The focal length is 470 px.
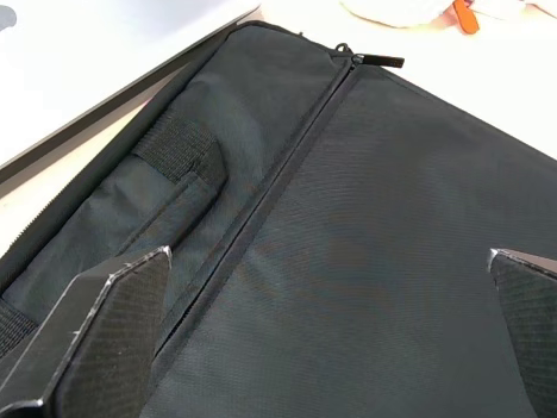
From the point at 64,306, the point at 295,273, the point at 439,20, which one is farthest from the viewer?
the point at 439,20

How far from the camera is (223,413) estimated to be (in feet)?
0.635

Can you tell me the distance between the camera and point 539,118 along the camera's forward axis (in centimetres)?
34.1

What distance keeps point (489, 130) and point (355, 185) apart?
10.7 centimetres

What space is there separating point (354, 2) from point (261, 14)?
0.260 feet

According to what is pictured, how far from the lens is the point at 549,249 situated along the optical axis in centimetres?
25.0

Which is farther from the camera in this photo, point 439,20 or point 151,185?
point 439,20

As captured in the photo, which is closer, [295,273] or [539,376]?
[539,376]

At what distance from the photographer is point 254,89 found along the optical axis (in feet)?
0.925

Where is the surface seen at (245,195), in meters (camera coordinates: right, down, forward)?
(-0.018, -0.007, 0.253)

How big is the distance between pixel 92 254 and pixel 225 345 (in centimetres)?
8.2

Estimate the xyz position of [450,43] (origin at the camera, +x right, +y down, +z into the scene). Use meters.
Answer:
(0.137, -0.132, 0.372)

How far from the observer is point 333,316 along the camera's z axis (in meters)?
0.214

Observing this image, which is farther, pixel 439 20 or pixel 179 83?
pixel 439 20

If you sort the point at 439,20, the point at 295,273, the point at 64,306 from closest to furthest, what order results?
the point at 64,306
the point at 295,273
the point at 439,20

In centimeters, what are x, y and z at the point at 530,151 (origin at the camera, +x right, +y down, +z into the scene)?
(15.8, -3.6, 28.9)

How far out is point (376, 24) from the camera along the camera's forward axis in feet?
1.226

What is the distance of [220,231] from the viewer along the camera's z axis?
0.246m

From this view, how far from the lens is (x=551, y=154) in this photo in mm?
324

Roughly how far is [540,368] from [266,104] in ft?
0.727

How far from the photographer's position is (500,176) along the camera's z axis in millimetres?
272

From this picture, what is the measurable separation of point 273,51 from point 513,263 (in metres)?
0.244
